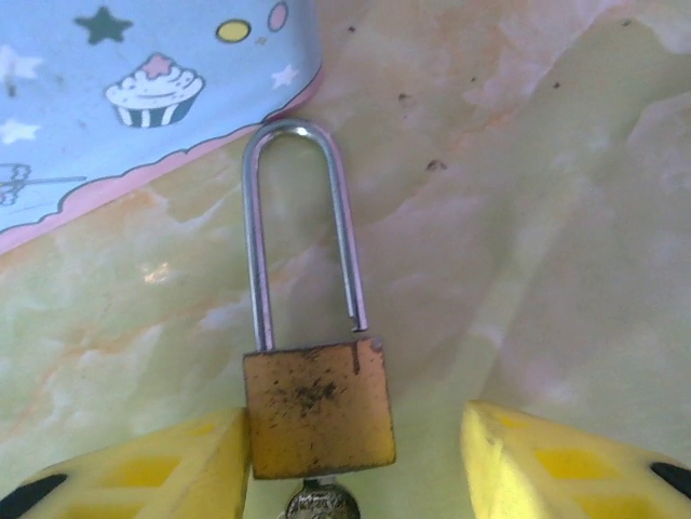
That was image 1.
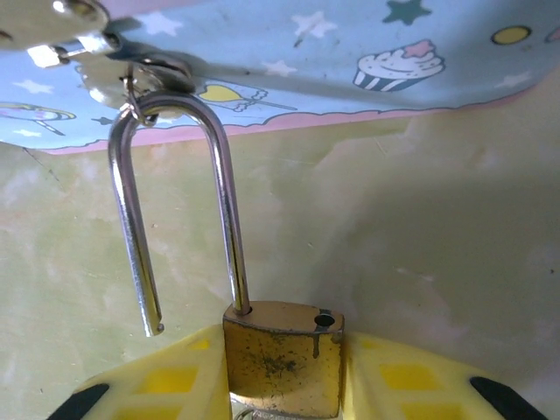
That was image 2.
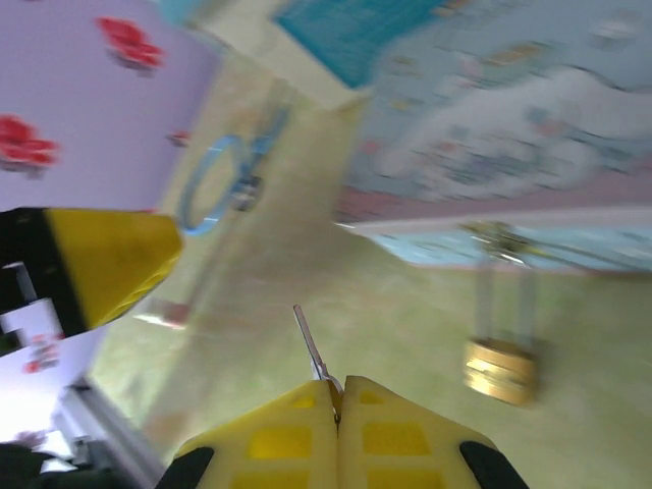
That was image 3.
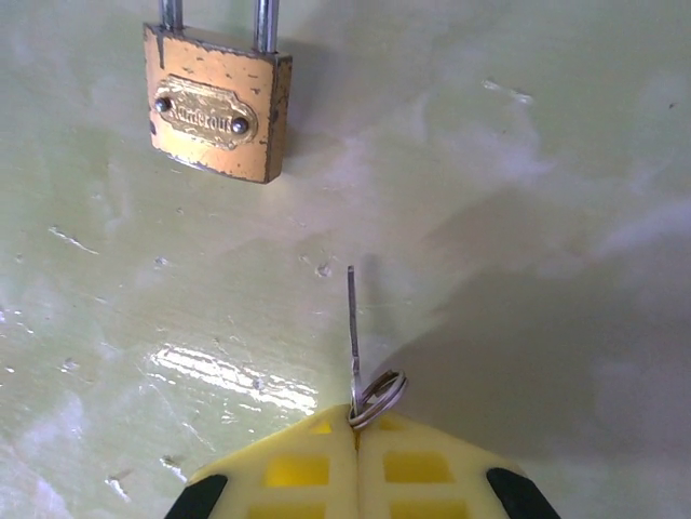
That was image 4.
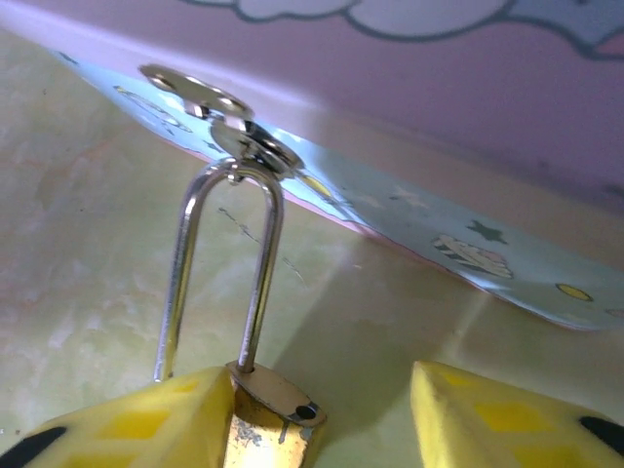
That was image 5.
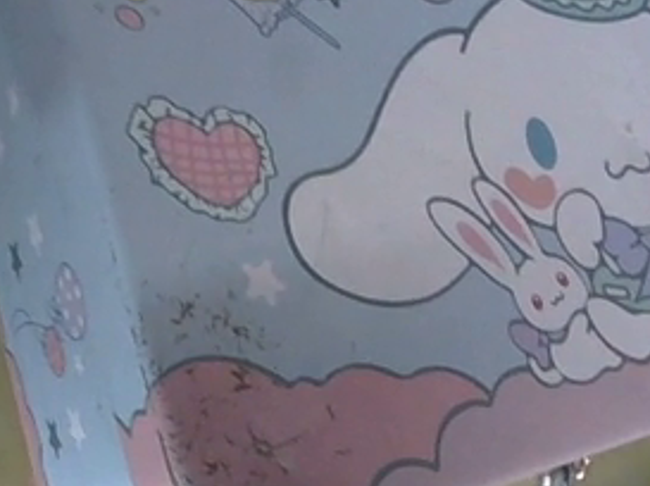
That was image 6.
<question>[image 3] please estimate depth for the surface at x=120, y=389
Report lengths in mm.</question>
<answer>523mm</answer>
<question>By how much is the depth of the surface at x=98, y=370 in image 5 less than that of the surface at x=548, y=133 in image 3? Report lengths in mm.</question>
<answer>25mm</answer>
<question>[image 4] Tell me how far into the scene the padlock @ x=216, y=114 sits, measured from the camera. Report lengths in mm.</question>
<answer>83mm</answer>
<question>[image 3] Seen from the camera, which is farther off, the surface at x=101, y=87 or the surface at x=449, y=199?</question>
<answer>the surface at x=101, y=87</answer>
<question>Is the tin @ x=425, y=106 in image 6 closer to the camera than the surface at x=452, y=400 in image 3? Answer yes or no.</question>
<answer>yes</answer>
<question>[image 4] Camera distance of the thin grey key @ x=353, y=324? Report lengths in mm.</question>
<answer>95mm</answer>
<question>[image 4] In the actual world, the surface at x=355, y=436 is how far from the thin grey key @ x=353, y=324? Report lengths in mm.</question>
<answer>26mm</answer>
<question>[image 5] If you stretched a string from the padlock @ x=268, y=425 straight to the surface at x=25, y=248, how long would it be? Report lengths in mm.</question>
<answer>135mm</answer>
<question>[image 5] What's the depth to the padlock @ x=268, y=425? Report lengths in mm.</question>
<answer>91mm</answer>
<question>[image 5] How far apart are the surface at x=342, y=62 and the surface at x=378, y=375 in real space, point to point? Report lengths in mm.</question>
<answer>83mm</answer>
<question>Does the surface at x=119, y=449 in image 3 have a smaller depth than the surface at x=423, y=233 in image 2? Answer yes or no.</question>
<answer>no</answer>
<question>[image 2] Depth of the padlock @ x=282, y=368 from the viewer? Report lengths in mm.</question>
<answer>78mm</answer>
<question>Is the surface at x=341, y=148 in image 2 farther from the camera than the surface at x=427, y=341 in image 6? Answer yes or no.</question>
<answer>no</answer>
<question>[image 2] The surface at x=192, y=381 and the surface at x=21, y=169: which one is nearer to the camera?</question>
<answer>the surface at x=192, y=381</answer>
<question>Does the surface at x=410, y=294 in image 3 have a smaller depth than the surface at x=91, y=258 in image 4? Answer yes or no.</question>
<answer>no</answer>
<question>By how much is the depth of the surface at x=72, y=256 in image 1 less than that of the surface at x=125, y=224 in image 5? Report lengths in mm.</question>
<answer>42mm</answer>
